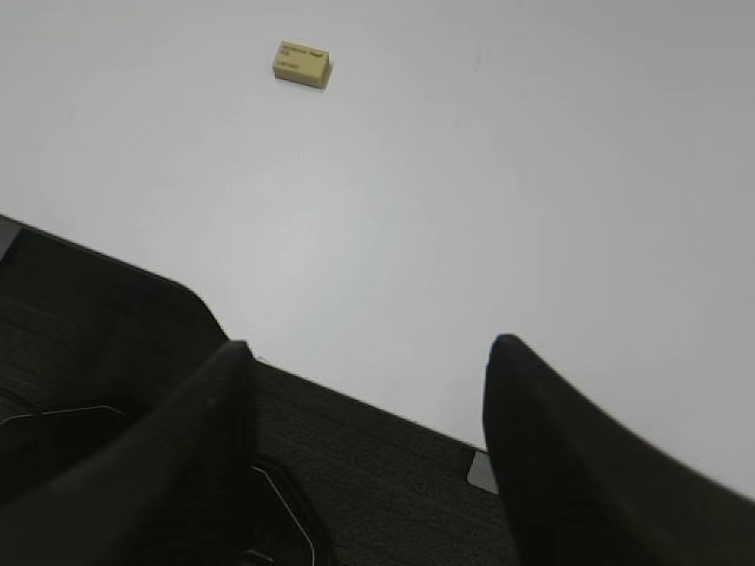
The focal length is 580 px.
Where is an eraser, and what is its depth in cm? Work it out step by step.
Pixel: (300, 64)
Opposite edges: (275, 58), (327, 71)
Span in the image = √((327 − 275)² + (71 − 58)²) = 54 px
Real span ≈ 3.4 cm
Distance from the camera = focal length × real span ÷ span in the image = 580 × 3.4 ÷ 54 = 36.5 cm
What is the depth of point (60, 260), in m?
1.014
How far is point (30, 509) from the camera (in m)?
0.065
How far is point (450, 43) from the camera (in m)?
0.382
